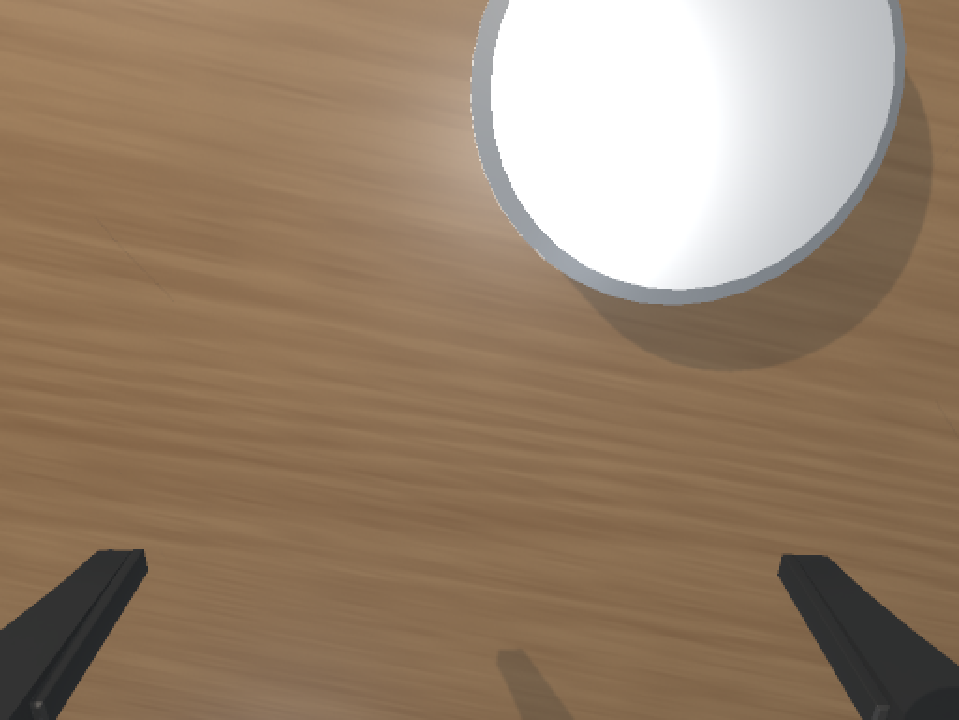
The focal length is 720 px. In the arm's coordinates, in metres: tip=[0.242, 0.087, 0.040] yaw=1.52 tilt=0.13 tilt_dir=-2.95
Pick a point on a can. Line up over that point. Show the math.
Can: pixel (682, 134)
Where the gripper would land: (477, 381)
Gap right in the image ≈ 0.040 m
Gap up in the image ≈ 0.063 m
Image right, in the arm's axes = (cos(yaw), sin(yaw)) = (cos(1.52), sin(1.52)) = (0.051, 0.999)
Image up, in the arm's axes = (-sin(yaw), cos(yaw)) = (-0.999, 0.051)
Move = gap right * image right + gap up * image up = 0.040 * (0.051, 0.999) + 0.063 * (-0.999, 0.051) = (-0.061, 0.043) m
Target = tip + move = (0.242, 0.087) + (-0.061, 0.043) = (0.181, 0.130) m
Length of the move = sqrt((-0.061)^2 + 0.043^2) = 0.075 m
Lined up before the move (within 0.02 m)? 0.075 >= 0.02, so no
